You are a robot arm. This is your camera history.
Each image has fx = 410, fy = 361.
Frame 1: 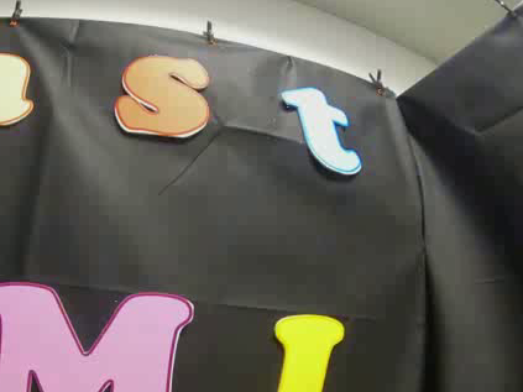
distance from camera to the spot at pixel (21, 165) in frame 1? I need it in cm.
~61.9 centimeters
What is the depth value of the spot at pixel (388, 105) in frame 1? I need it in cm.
~113.5 centimeters
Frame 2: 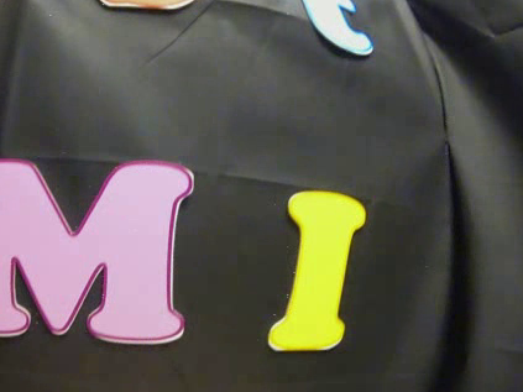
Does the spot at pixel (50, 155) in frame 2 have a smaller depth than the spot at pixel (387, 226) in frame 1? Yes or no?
yes
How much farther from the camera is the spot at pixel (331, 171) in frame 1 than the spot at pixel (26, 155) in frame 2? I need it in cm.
39.5 centimeters
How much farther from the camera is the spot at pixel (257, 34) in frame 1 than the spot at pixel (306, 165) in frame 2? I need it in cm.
44.3 centimeters
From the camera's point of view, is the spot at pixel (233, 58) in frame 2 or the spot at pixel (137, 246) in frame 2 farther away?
the spot at pixel (233, 58) in frame 2
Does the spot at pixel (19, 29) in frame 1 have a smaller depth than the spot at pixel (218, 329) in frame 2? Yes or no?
no
